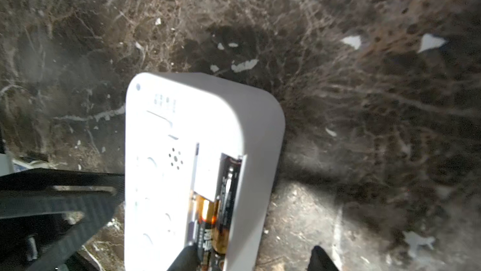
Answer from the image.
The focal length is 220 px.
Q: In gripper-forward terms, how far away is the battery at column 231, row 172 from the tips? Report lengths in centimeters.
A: 1.0 cm
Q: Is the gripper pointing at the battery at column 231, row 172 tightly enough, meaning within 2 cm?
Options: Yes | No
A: No
